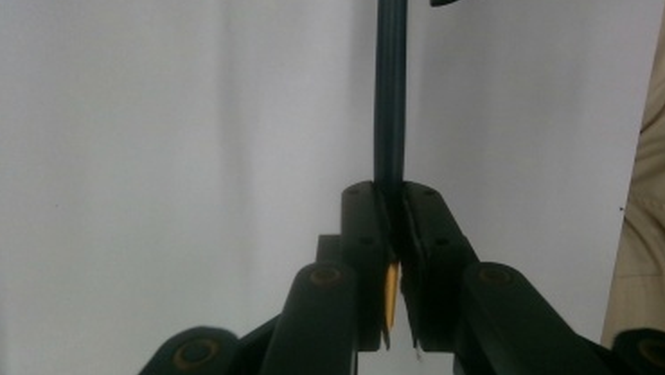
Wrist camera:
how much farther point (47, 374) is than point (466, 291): 11.2 centimetres
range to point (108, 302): 18.0 centimetres
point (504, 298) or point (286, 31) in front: point (504, 298)
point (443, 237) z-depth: 8.0 centimetres
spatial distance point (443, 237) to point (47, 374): 19.6 centimetres
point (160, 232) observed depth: 17.8 centimetres
